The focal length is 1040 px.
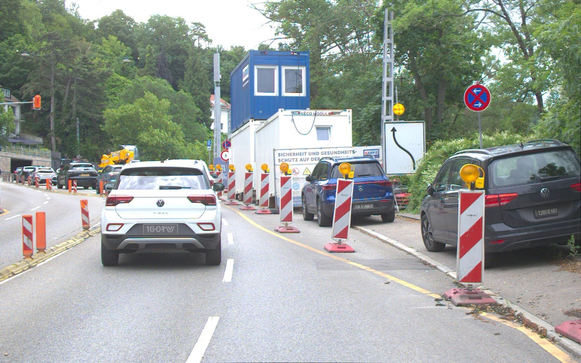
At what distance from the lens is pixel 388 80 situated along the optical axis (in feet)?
126

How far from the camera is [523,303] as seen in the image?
36.9ft

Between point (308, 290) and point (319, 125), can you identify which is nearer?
point (308, 290)

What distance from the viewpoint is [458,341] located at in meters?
9.05

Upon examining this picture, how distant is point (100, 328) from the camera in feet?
31.8

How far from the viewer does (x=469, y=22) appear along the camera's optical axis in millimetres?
39962

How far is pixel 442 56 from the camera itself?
3808 cm

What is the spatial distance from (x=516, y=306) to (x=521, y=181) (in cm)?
140

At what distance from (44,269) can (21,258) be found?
6.65 feet

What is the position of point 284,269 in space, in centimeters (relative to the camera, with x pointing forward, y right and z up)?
(1476, -5, -130)

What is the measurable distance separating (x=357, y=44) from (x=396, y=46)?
29.5 feet

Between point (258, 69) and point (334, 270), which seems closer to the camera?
point (334, 270)

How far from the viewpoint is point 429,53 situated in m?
39.8

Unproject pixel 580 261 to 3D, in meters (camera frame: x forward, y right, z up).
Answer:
(14.06, 3.95, -1.12)

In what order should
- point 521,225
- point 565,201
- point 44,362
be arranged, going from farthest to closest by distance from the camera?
point 565,201 > point 521,225 > point 44,362

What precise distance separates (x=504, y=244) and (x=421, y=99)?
26.5 m

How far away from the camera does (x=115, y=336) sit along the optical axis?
926 cm

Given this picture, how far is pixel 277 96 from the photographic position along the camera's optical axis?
41630 mm

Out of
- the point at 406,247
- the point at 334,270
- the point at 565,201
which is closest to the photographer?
the point at 565,201

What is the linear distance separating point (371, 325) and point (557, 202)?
197 inches

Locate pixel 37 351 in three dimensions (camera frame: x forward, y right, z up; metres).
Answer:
(8.60, -2.09, -1.43)

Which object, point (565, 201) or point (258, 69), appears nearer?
point (565, 201)

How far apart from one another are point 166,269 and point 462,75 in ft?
80.2
